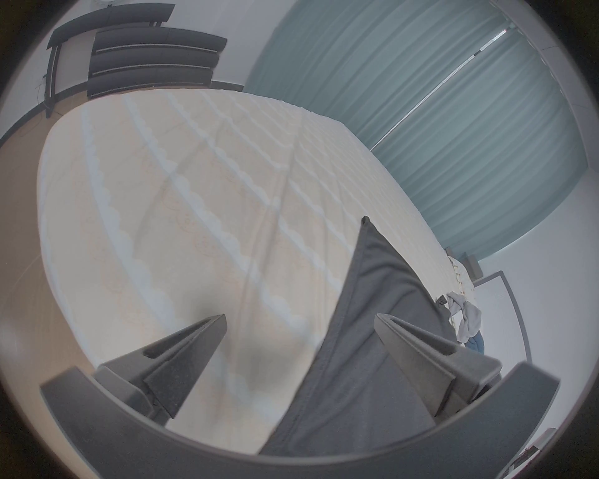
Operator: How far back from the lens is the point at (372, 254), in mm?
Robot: about 272 mm
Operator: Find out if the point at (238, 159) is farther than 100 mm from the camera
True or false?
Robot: true
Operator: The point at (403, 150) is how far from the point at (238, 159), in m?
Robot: about 1.520 m
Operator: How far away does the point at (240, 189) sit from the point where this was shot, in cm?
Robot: about 17.9 cm
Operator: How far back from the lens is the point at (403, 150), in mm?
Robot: about 1145 mm
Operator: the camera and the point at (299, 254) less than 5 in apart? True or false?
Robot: false
